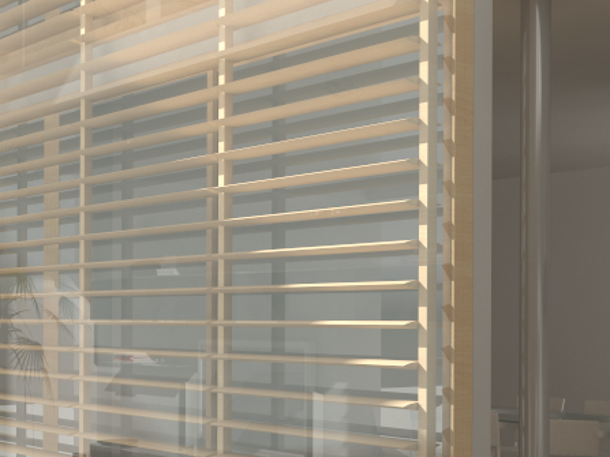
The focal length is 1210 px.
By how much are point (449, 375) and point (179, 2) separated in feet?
5.50

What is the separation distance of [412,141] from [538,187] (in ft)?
2.10

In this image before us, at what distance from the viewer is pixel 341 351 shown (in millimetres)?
4179

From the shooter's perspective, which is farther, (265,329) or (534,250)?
(534,250)

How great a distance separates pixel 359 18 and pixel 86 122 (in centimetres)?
115

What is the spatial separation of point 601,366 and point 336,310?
21.7 ft

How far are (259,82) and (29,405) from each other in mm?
1296

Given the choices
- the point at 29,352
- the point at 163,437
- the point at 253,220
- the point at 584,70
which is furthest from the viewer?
the point at 584,70

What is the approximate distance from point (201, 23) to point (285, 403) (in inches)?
49.5

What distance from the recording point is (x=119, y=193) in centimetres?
370

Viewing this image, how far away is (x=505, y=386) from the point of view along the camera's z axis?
1115cm

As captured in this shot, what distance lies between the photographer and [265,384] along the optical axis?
13.0 ft

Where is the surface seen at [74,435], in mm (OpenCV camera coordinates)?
(-673, 607, 3558)

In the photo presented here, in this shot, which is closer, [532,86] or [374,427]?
[374,427]

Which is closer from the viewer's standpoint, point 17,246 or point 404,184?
point 17,246

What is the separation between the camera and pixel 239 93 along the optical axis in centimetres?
398

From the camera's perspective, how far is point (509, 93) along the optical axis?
7094mm

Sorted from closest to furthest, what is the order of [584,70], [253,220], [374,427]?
[253,220] < [374,427] < [584,70]

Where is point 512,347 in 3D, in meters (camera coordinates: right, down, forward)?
(1.93, 1.10, 11.11)

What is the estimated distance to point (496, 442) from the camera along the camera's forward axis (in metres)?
7.20

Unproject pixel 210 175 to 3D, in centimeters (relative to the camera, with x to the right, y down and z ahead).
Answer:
(-30, -17, 390)

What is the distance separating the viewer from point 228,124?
395cm

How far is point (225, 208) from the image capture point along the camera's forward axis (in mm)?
3925
